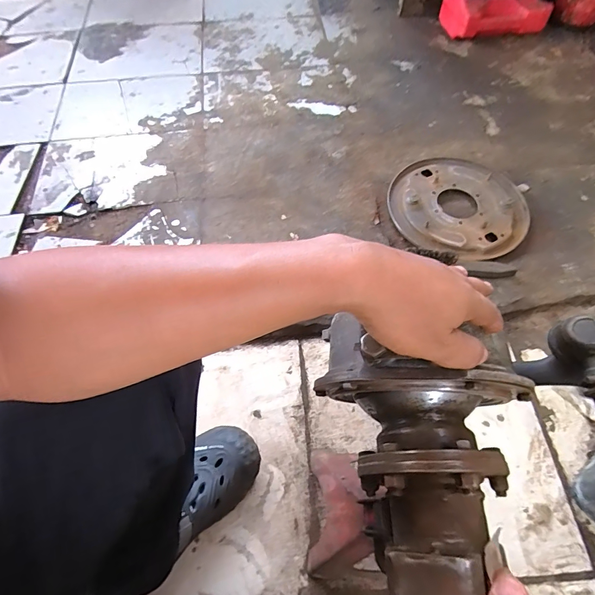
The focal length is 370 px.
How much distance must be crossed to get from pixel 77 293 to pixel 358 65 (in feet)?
3.571

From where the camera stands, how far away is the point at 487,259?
2.430ft

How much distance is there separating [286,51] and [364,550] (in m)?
1.159

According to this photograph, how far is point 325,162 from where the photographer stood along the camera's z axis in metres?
0.880

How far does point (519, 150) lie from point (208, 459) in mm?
953

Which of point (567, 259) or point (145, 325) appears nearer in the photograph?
point (145, 325)

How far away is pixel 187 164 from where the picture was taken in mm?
878

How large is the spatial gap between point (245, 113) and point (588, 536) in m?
1.085

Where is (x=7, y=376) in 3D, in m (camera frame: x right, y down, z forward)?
(-0.153, 0.042, 0.194)

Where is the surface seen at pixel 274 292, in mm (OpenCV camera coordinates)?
(-13, -3, 210)

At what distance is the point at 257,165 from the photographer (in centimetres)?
87.8

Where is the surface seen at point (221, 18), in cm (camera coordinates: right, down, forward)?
(-22.2, -81.4, 107.1)

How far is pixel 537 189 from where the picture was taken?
0.830 meters

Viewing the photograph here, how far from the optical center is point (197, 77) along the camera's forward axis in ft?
3.287

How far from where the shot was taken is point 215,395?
2.123ft

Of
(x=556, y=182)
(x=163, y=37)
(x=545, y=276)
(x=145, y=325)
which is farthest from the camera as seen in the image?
(x=163, y=37)

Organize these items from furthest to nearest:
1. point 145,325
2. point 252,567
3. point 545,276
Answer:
1. point 545,276
2. point 252,567
3. point 145,325

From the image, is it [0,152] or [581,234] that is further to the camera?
[0,152]

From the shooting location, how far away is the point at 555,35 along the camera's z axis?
1017mm

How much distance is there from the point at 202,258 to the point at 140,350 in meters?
0.062

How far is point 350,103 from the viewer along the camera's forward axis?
0.959 m

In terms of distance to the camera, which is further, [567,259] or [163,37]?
[163,37]

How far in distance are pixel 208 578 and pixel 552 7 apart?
1.458 m
